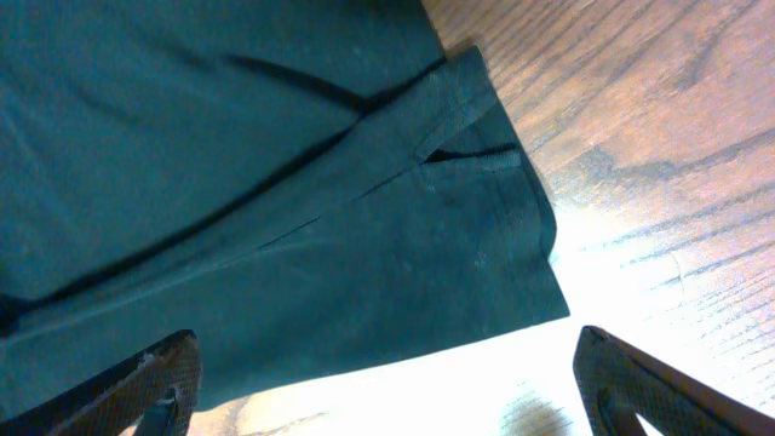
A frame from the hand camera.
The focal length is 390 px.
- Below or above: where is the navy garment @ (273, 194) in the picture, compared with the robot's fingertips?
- above
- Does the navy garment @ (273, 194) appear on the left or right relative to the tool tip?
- left
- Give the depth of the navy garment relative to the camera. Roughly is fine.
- ~24 centimetres
